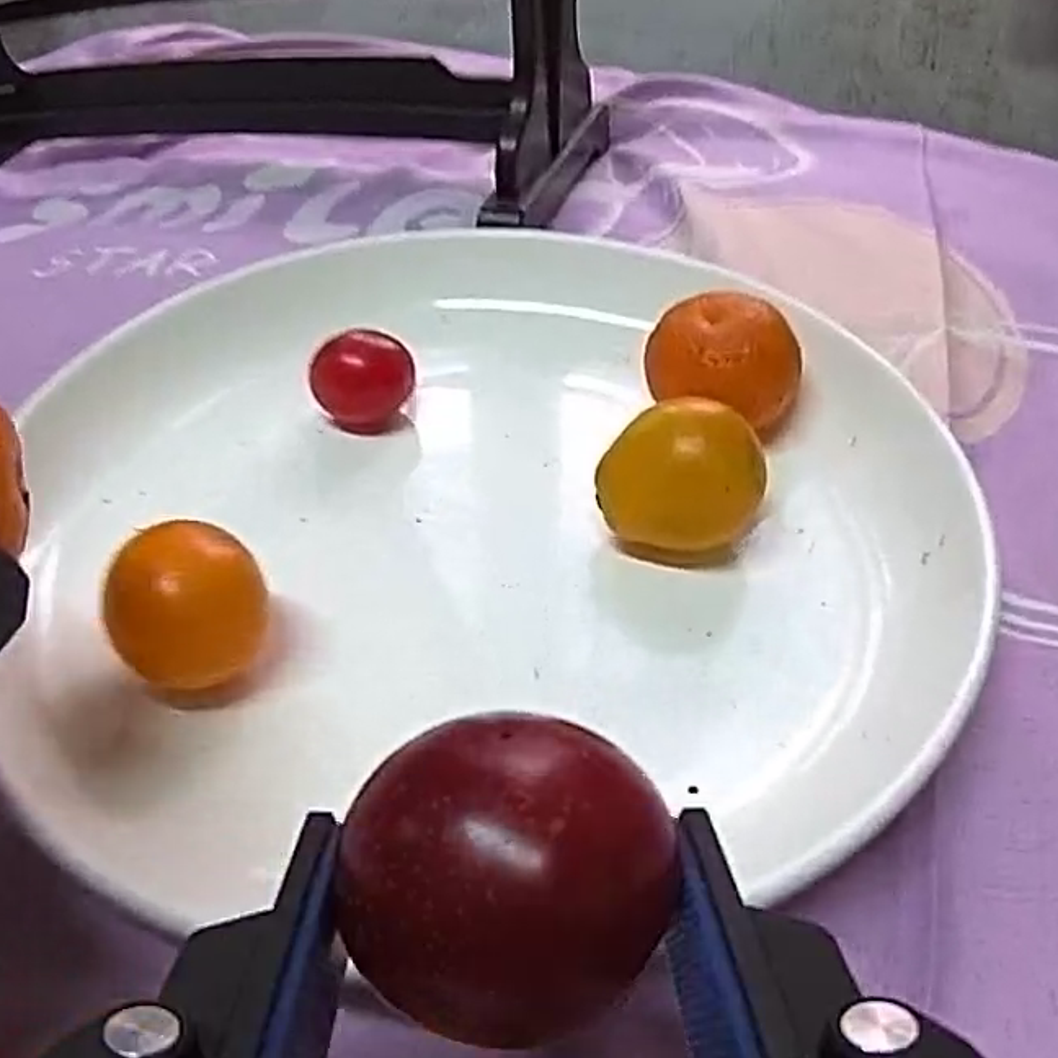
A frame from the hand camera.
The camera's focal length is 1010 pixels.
<question>With the gripper opened to 0.07 metres, will the dark red tomato at pixel (505, 857) fit between the fingers? (yes/no)</question>
<answer>Yes</answer>
